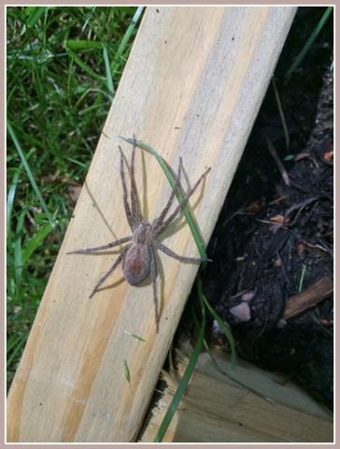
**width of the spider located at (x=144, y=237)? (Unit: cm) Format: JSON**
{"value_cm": 4.1}

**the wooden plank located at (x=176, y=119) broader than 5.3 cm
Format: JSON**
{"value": false}

